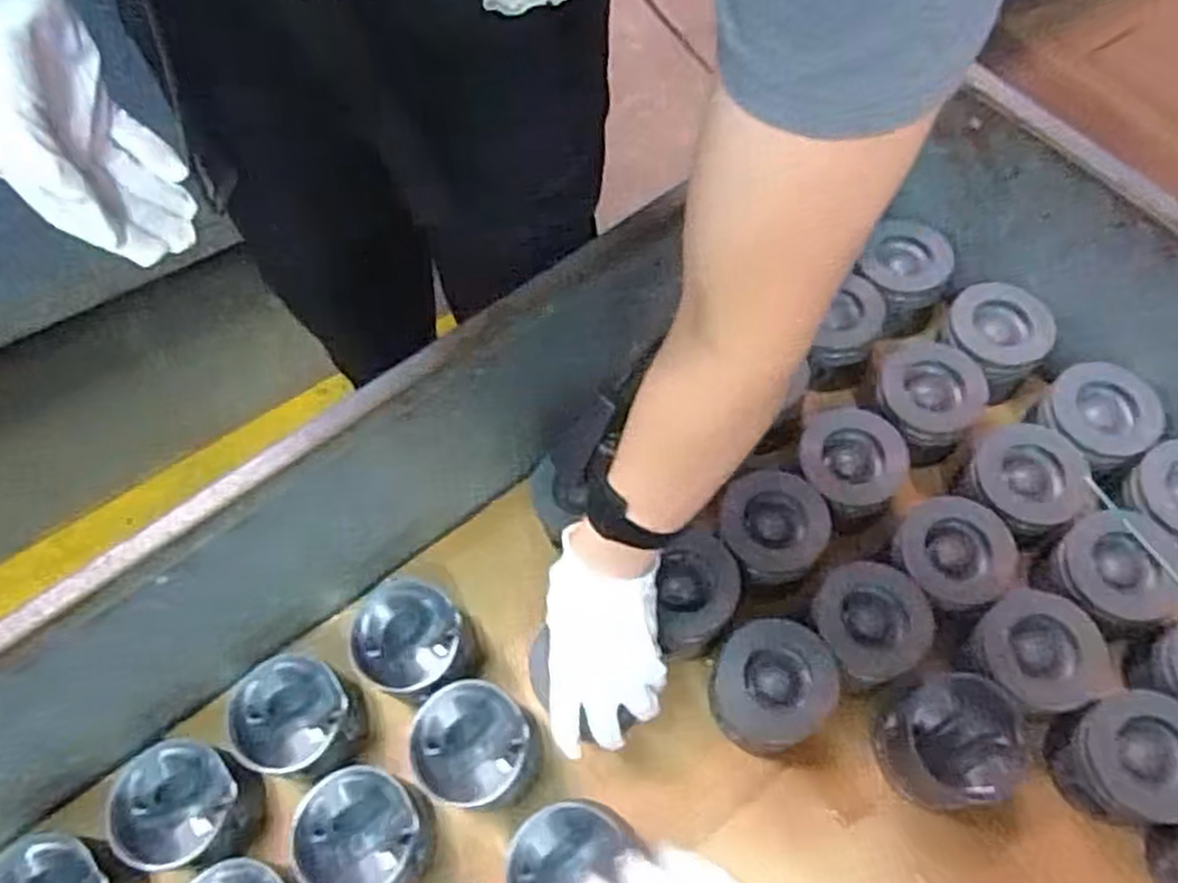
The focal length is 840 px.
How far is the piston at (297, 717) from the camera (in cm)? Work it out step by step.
Opposite edges: (226, 717), (367, 717)
Real span ≈ 11.6 cm
Apparent span = 367 - 226 = 141 px
Depth = focal length · real span / apparent span = 840 · 11.6 / 141 = 69.1 cm
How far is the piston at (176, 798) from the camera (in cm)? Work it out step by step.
Opposite edges: (106, 806), (266, 806)
Real span ≈ 12.4 cm
Apparent span = 266 - 106 = 160 px
Depth = focal length · real span / apparent span = 840 · 12.4 / 160 = 65.1 cm
